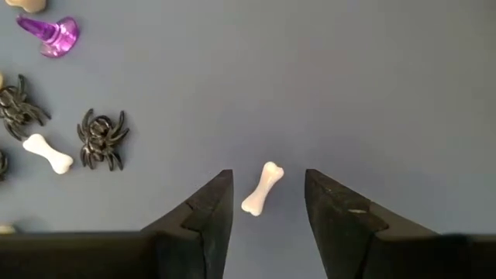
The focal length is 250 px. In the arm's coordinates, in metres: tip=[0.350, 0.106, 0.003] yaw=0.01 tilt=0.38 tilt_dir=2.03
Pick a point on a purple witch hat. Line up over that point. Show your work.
Purple witch hat: pixel (49, 35)
Where the gripper would land: (271, 181)
Gap right in the picture ~ -0.108 m
Gap up in the picture ~ 0.069 m
Picture right, in the arm's axes = (cos(yaw), sin(yaw)) = (cos(0.01), sin(0.01)) = (1.000, 0.010)
Picture up, in the arm's axes = (-sin(yaw), cos(yaw)) = (-0.010, 1.000)
Move = gap right * picture right + gap up * picture up = -0.108 * (1.000, 0.010) + 0.069 * (-0.010, 1.000) = (-0.109, 0.068) m
Target = tip + move = (0.350, 0.106) + (-0.109, 0.068) = (0.241, 0.174) m
Distance to move = sqrt((-0.109)**2 + 0.068**2) = 0.128 m
Lined up already (within 0.02 m)? 0.128 >= 0.02, so no
